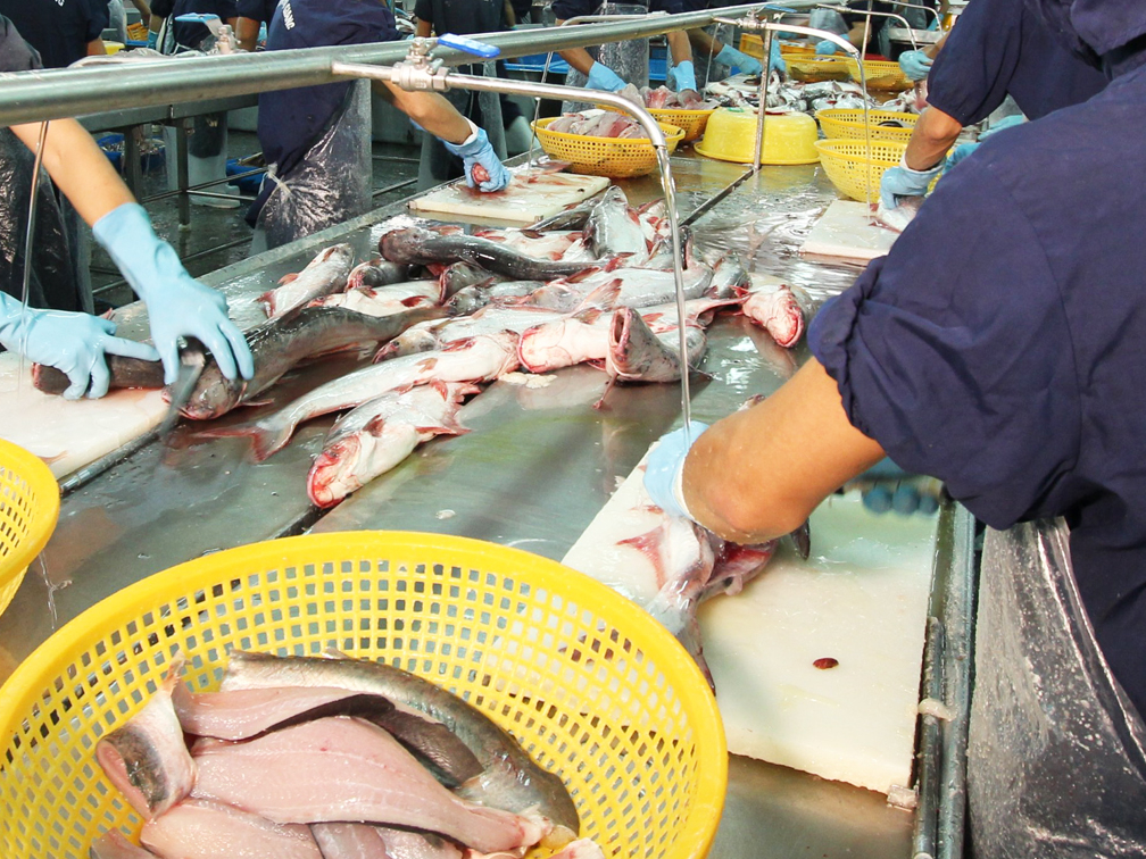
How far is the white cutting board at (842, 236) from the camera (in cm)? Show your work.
Edge pixels: (807, 234), (898, 234)
True size ≈ 32.4 cm
Size in the image = 898 − 807 = 91 px
Focal length ≈ 1110 px
Distance = focal length × true size / size in the image = 1110 × 32.4 / 91 = 395.2 cm
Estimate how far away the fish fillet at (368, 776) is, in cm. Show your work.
Edge pixels: (195, 772), (544, 825)
True size ≈ 36.3 cm
Size in the image = √((544 − 195)² + (825 − 772)²) = 353 px
Distance = focal length × true size / size in the image = 1110 × 36.3 / 353 = 114.1 cm
